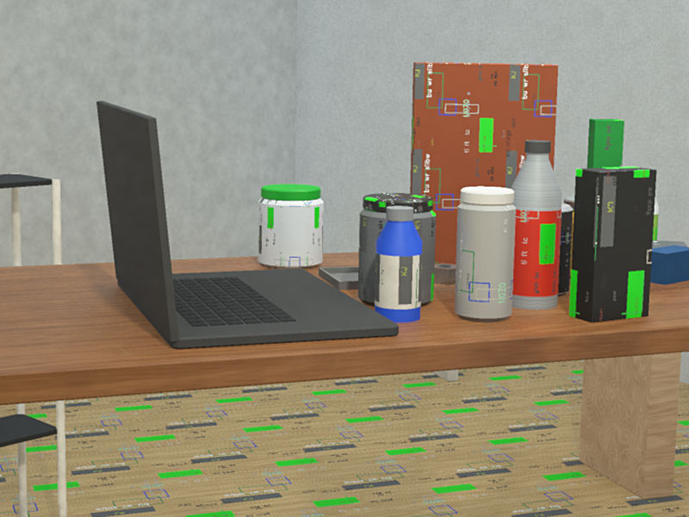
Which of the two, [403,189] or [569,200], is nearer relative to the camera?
[569,200]

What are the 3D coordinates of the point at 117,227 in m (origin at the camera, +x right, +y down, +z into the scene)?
(-0.270, -0.037, 1.518)

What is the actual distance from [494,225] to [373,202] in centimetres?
15.6

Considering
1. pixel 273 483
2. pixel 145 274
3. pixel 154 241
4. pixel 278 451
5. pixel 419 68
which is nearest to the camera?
pixel 154 241

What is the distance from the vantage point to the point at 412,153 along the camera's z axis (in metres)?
1.680

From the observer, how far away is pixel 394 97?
18.507ft

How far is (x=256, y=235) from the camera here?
6.006 m

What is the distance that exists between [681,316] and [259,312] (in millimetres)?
485

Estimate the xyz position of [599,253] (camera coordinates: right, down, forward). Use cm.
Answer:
(28.2, -0.5, 141.0)

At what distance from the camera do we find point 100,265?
173.0 cm

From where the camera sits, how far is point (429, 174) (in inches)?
65.30

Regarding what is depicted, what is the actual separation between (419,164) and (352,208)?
4241mm

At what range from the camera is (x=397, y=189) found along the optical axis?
5688mm

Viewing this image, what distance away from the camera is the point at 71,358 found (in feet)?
4.005

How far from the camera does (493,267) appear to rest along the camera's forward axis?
55.01 inches

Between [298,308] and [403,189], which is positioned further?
[403,189]

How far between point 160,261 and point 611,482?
2662mm
